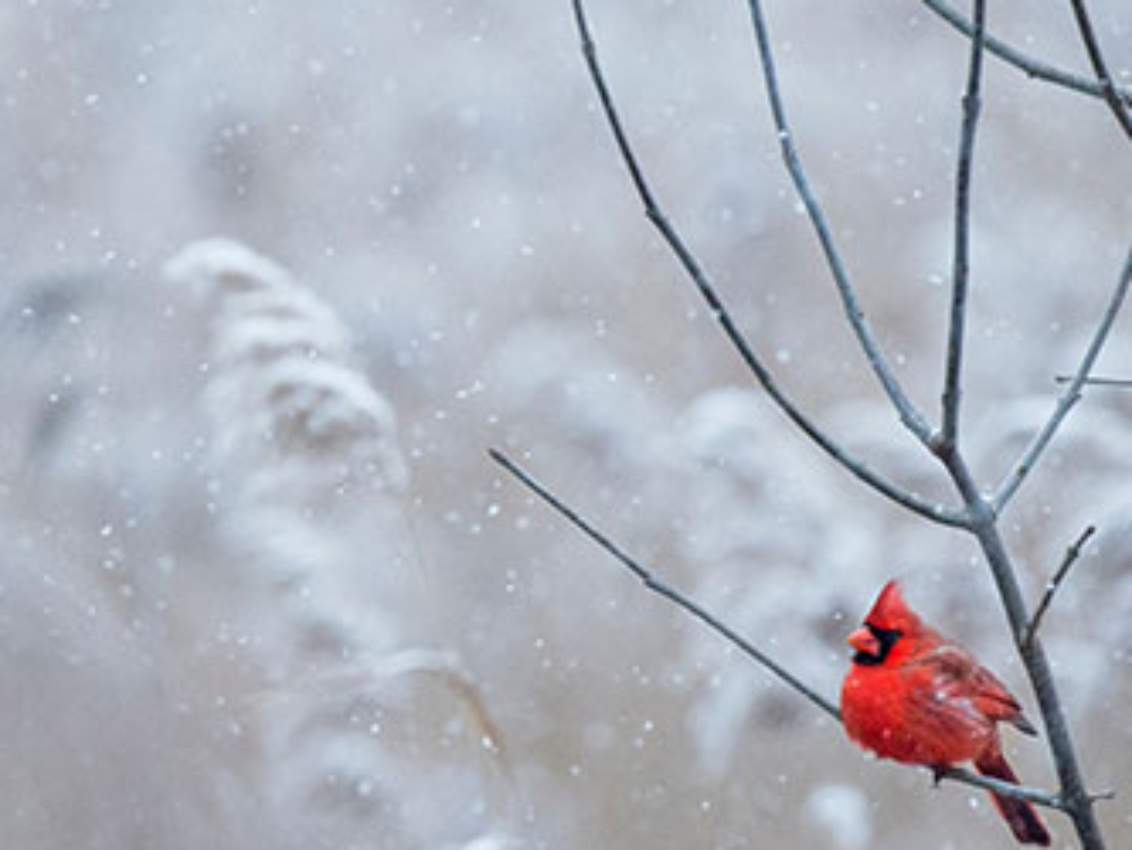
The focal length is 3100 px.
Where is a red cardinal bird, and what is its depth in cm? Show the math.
Position in the image: (929, 705)
Opposite edges: (861, 630), (1045, 844)
Size in pixels = √((1045 - 861)² + (844 - 630)²) = 282 px
Real size ≈ 19.9 cm
Depth = focal length · real size / size in pixels = 3100 · 19.9 / 282 = 218.8 cm
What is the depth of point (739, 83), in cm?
296.6
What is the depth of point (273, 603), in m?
3.00
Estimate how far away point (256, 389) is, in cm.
292.3
